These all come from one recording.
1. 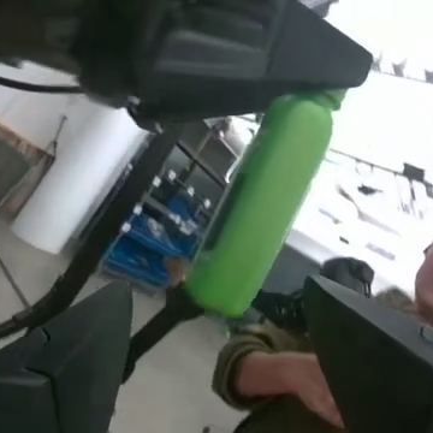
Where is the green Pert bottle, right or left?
right
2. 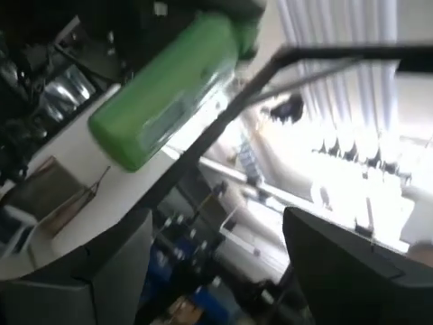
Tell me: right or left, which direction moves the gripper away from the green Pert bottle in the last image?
right
